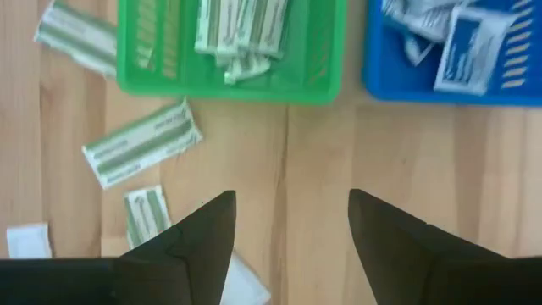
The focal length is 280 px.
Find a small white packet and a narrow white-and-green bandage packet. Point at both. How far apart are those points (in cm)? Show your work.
Small white packet: at (478, 26), depth ≈ 16.9 cm
Narrow white-and-green bandage packet: at (164, 134), depth ≈ 19.8 cm
Offset in the image plane ≈ 21.5 cm
Depth offset = 19.8 − 16.9 = 2.9 cm
Straight-line distance = √(offset in the image plane² + depth offset²) = √(21.5² + 2.9²) = 21.7 cm
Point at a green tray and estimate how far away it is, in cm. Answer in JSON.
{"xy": [163, 69], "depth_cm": 17.3}
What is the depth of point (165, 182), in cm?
20.3
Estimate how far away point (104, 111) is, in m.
0.20
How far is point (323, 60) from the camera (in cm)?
15.1
